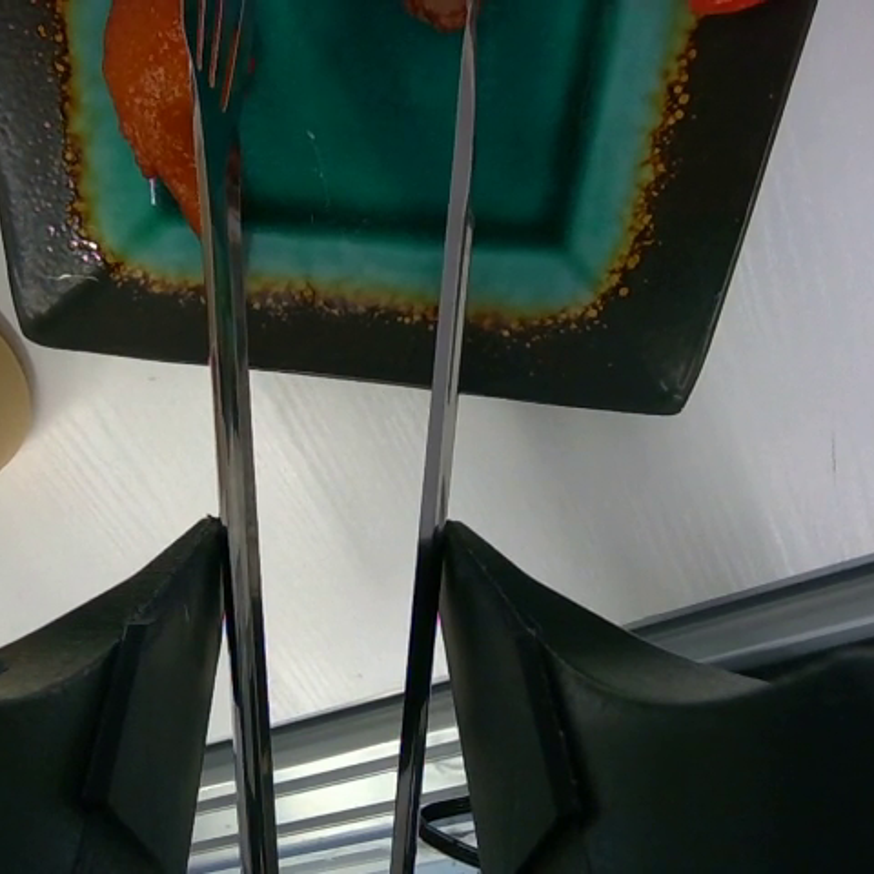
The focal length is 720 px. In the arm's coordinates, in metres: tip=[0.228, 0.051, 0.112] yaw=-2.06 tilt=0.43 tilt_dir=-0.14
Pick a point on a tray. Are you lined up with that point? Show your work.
Tray: at (629, 113)
Going straight down, the gripper lands at: (371, 396)
Offset right in the image ≈ 0.065 m
Offset up in the image ≈ 0.079 m
Image right, in the arm's axes = (cos(yaw), sin(yaw)) = (cos(-2.06), sin(-2.06)) = (-0.470, -0.883)
Image up, in the arm's axes = (-sin(yaw), cos(yaw)) = (0.883, -0.470)
Move = offset right * image right + offset up * image up = 0.065 * (-0.470, -0.883) + 0.079 * (0.883, -0.470) = (0.039, -0.095) m
Target = tip + move = (0.228, 0.051) + (0.039, -0.095) = (0.267, -0.044) m
Distance to move = sqrt(0.039^2 + (-0.095)^2) = 0.103 m
Lined up (within 0.02 m)? 0.103 >= 0.02, so no
